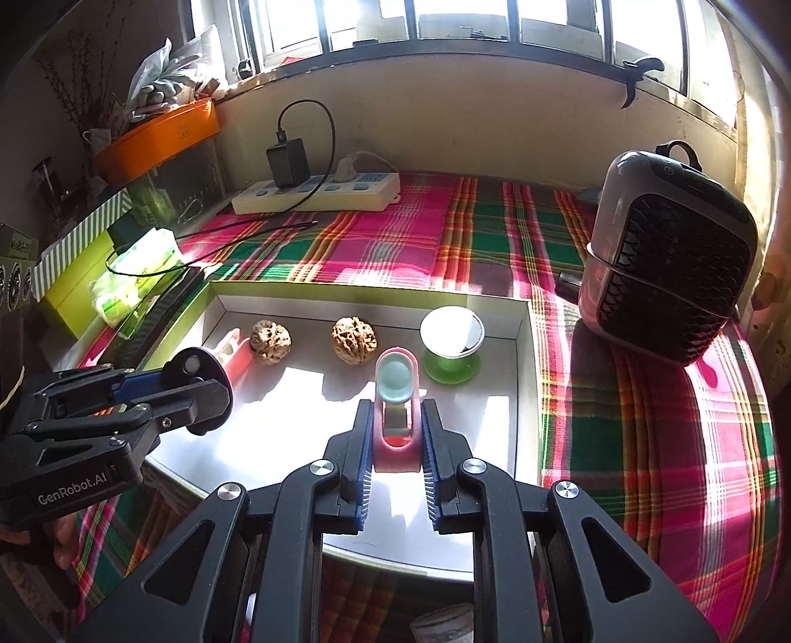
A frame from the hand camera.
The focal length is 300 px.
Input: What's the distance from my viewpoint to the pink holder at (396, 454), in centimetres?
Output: around 10 cm
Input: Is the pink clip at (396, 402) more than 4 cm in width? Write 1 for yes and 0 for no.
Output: 0
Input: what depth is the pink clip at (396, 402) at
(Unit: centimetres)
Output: around 11 cm
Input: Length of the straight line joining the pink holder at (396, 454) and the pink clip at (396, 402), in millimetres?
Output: around 19 mm
